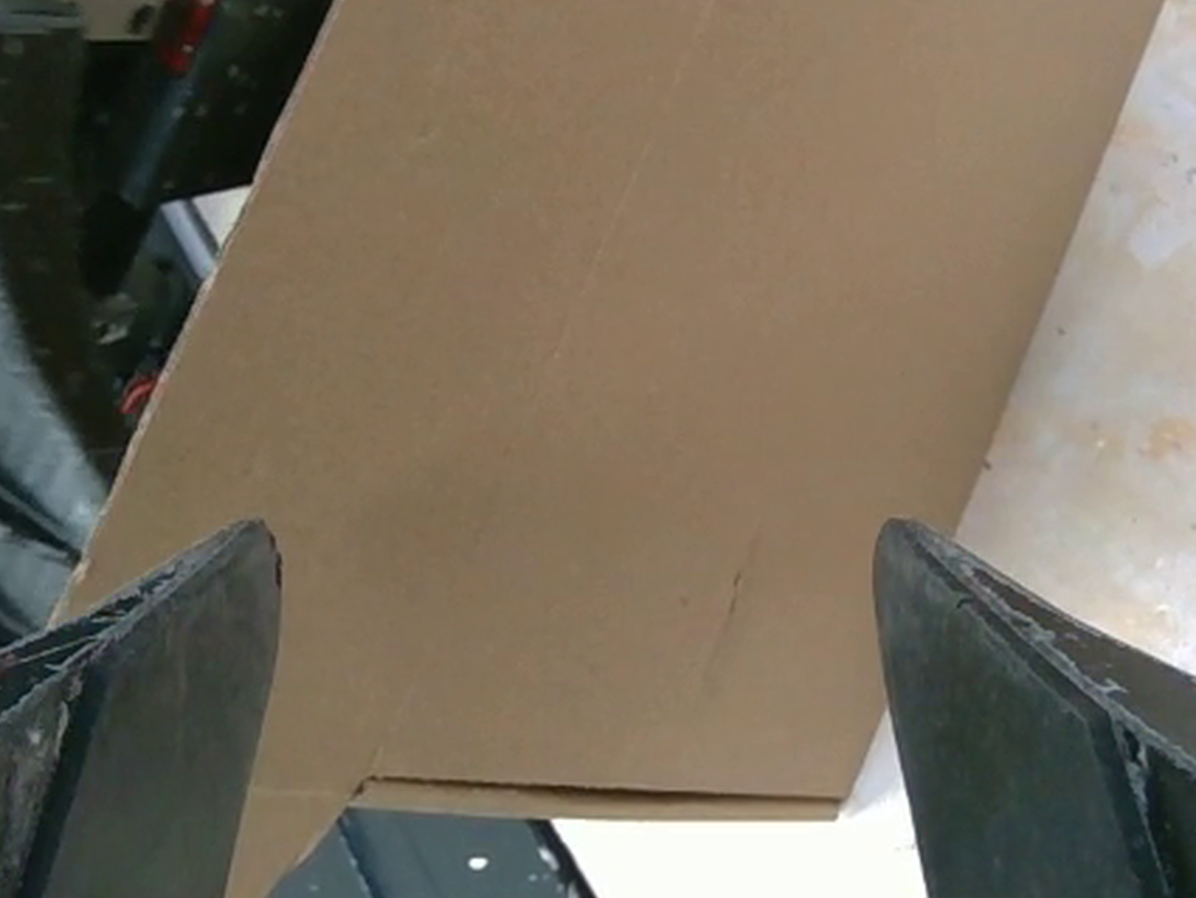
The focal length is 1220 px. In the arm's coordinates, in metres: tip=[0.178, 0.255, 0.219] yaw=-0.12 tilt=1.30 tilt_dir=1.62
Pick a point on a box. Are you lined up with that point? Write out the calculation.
Box: pixel (612, 325)
Spot straight below the gripper: (994, 714)
Error right in the image: about -0.015 m
Error up in the image: about 0.047 m
Image right, in the arm's axes = (cos(yaw), sin(yaw)) = (cos(-0.12), sin(-0.12)) = (0.993, -0.120)
Image up, in the arm's axes = (-sin(yaw), cos(yaw)) = (0.120, 0.993)
Move = error right * image right + error up * image up = -0.015 * (0.993, -0.120) + 0.047 * (0.120, 0.993) = (-0.009, 0.048) m
Goal = tip + move = (0.178, 0.255) + (-0.009, 0.048) = (0.169, 0.303) m
Distance to move = sqrt((-0.009)^2 + 0.048^2) = 0.049 m
Lined up (within 0.02 m)? 0.049 >= 0.02, so no
